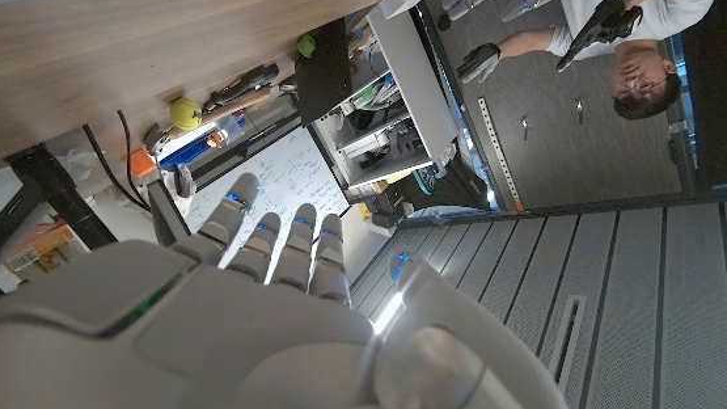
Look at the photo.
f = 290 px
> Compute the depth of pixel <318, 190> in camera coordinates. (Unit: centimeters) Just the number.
228.1
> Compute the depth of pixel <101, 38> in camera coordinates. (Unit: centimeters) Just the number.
26.1
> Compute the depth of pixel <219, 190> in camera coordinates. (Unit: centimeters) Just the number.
182.6
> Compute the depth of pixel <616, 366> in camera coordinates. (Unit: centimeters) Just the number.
139.3
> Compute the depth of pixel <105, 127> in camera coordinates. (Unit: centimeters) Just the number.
50.8
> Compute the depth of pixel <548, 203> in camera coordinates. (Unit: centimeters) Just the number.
233.0
